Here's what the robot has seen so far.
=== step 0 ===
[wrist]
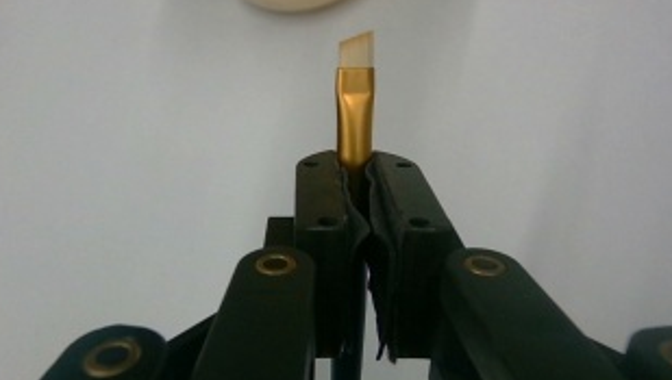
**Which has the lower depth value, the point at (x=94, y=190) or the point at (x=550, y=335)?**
The point at (x=550, y=335)

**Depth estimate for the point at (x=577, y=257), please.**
0.185 m

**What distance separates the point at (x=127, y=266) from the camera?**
0.244 m

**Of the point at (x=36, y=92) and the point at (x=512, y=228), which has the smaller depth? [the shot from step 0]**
The point at (x=512, y=228)

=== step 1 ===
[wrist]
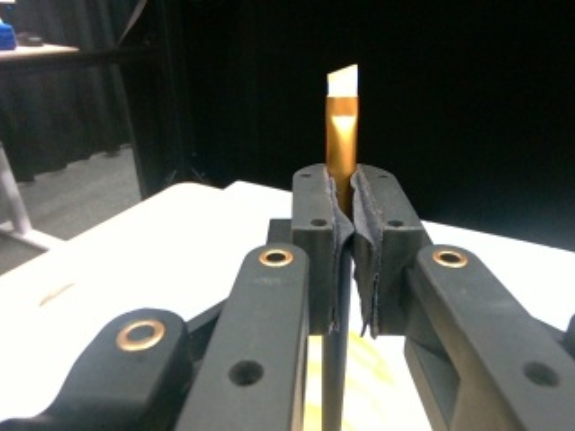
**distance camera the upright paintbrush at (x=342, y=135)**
0.109 m

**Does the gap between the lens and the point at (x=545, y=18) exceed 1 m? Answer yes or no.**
No

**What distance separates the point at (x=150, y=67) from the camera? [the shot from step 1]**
1.322 m

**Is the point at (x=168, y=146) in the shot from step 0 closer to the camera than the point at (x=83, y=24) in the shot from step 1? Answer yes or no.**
Yes

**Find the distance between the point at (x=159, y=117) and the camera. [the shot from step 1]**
1.406 m

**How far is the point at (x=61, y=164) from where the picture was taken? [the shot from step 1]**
2.336 m

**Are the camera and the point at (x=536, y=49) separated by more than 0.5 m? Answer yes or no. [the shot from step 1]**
Yes

